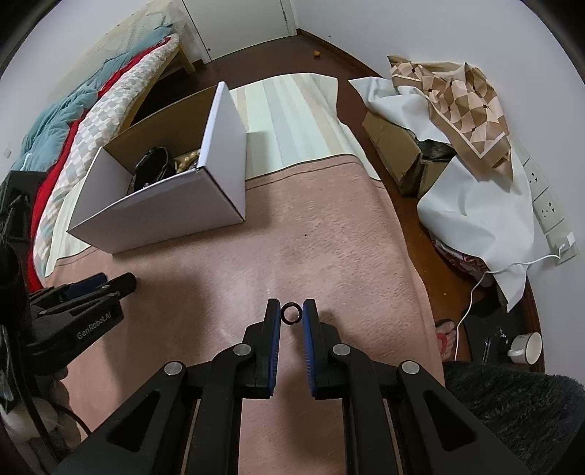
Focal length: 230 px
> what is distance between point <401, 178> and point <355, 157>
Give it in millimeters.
About 451 millimeters.
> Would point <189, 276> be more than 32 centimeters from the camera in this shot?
No.
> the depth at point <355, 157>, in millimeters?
About 188 millimeters.
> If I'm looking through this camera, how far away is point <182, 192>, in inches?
About 5.2 inches.
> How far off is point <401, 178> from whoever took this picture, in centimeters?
About 54.8 centimeters.
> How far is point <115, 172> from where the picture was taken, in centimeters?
About 20.9 centimeters.
